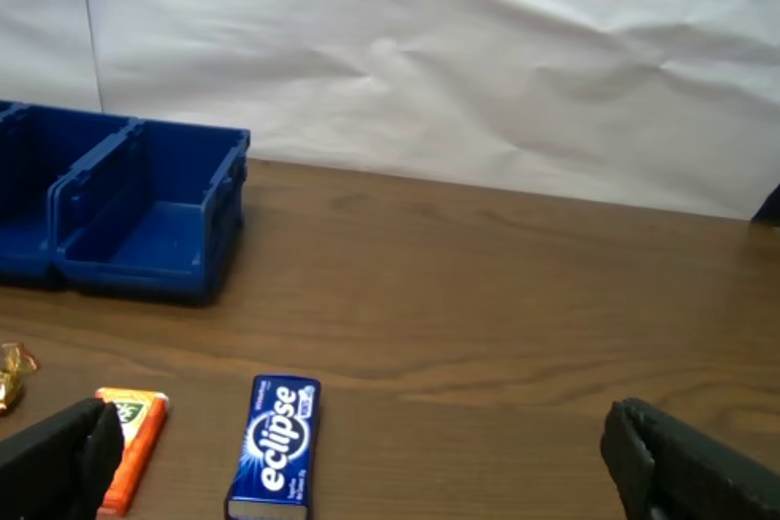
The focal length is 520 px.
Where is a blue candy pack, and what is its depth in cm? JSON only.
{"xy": [270, 490], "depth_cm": 23.3}
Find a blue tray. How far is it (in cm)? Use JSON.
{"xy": [91, 172], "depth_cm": 35.4}
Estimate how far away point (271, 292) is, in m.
0.401
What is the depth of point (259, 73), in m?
0.540
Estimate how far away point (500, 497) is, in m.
0.275
